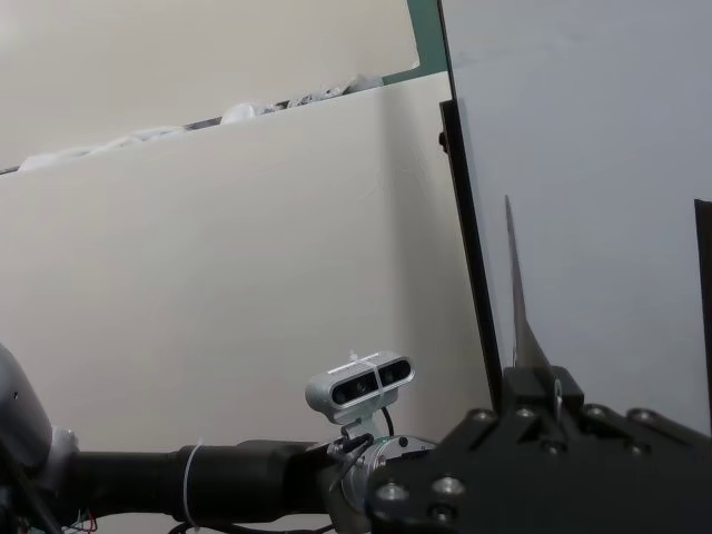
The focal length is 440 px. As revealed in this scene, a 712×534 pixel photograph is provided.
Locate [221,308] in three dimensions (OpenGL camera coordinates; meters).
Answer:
(-0.243, -0.065, -0.778)

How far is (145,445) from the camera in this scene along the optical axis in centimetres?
79.3

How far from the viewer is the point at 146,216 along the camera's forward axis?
2.542ft

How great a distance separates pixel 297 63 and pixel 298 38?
1.93 inches

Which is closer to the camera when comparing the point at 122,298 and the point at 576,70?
the point at 576,70

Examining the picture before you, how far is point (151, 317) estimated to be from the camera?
0.780m

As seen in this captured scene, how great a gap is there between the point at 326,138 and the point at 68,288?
53.4 centimetres

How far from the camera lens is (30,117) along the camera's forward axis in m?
0.883

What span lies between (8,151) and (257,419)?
0.756 m

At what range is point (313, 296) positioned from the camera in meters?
0.777

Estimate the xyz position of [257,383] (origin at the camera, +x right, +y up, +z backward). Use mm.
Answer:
(-181, -199, -786)

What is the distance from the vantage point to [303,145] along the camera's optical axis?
2.513 ft

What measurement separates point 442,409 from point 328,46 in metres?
0.736

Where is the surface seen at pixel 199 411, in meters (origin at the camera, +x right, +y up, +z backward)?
(-0.288, -0.252, -0.790)

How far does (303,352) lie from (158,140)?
0.457 metres

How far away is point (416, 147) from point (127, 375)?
0.656 metres

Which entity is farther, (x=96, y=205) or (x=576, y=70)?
(x=96, y=205)

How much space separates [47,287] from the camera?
78.0 centimetres

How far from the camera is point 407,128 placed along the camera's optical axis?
75.9 cm

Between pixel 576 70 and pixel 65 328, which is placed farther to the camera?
pixel 65 328

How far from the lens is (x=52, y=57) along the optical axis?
2.867ft
